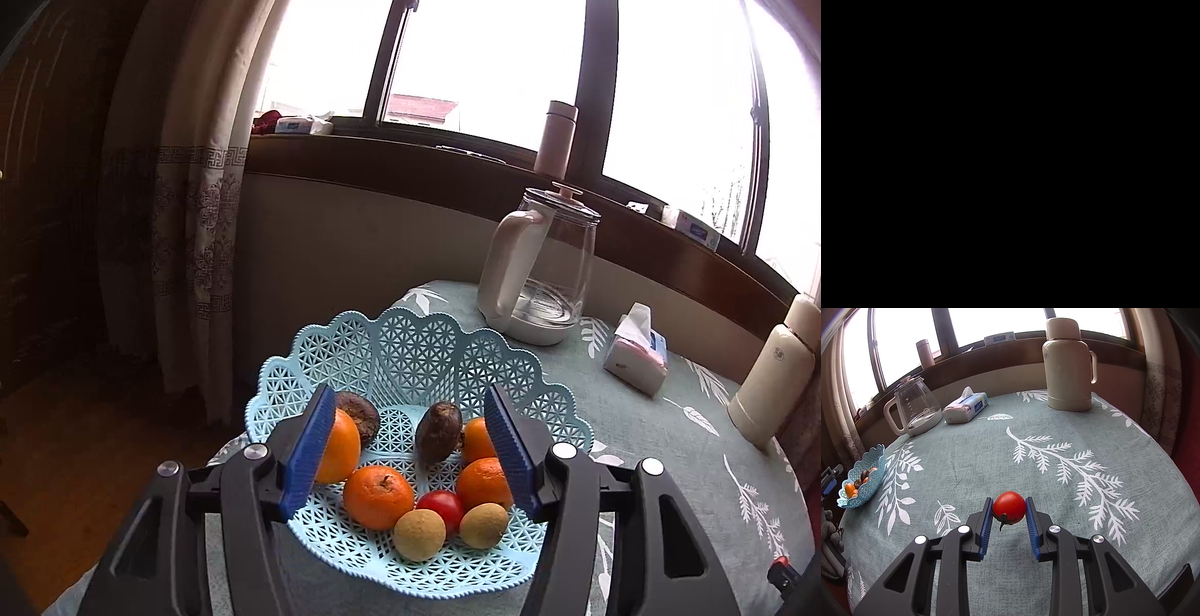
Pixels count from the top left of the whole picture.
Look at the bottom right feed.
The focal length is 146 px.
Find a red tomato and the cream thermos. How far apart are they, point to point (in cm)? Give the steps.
Red tomato: pixel (1009, 507), depth ~ 10.7 cm
Cream thermos: pixel (1067, 367), depth ~ 25.6 cm
Gap across the image ~ 28.2 cm
Depth gap = 25.6 - 10.7 = 14.9 cm
Straight-line distance = sqrt(gap across the image**2 + depth gap**2) = sqrt(28.2**2 + 14.9**2) = 31.9 cm
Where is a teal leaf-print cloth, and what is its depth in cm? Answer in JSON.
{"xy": [987, 455], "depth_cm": 24.1}
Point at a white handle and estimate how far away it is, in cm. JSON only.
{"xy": [889, 416], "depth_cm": 33.1}
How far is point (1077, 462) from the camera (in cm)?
18.8
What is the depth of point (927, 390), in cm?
39.7
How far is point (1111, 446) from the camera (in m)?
0.197
